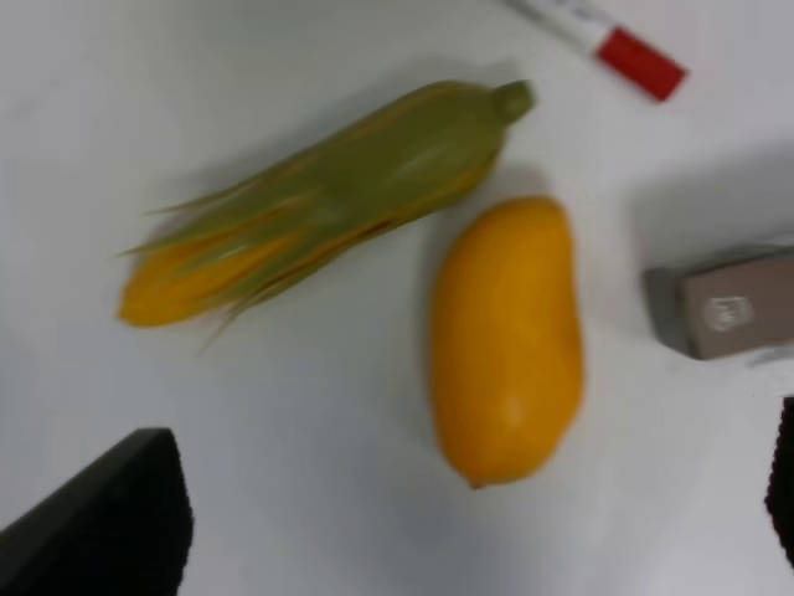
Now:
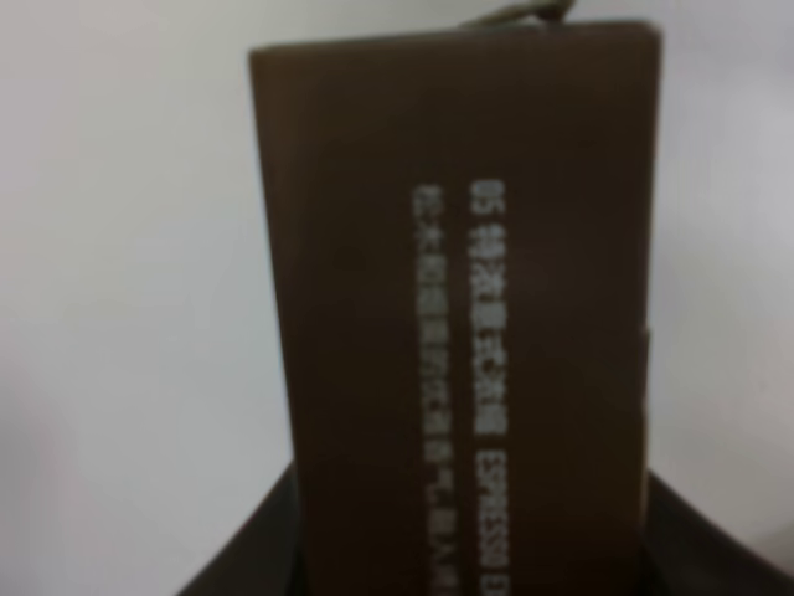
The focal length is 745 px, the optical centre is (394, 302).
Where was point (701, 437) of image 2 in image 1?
[209, 59]
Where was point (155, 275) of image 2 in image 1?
out of view
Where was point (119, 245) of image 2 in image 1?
out of view
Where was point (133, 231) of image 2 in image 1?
out of view
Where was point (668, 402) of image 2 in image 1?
[187, 29]
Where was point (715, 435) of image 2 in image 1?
[219, 58]
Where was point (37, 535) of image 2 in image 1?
out of view
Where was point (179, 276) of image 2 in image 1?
out of view
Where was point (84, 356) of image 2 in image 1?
out of view
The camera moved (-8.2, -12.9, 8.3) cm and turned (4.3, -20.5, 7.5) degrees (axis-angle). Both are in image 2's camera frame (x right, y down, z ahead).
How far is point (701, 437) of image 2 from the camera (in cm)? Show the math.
Same point in image 1: (209, 59)
Lens distortion: small
Without the rotation = (209, 59) rotated by (-4.3, 20.5, -7.5) degrees = (455, 134)
Disparity in y = 134 - 437 = -303 px
Pixels from centre = 134 - 302 = -168 px
Depth = (focal length · move down - pixels from centre · move ahead) / disparity = (745 · (-12.9) - (-168) · 8.3) / (-303) = (-9610.5 - (-1394.4)) / (-303) = -8216.1 / (-303) = 27.1 cm
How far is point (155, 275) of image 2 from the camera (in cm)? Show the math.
Same point in image 1: out of view, so can't triangulate
Estimated depth ≈ 37.7 cm
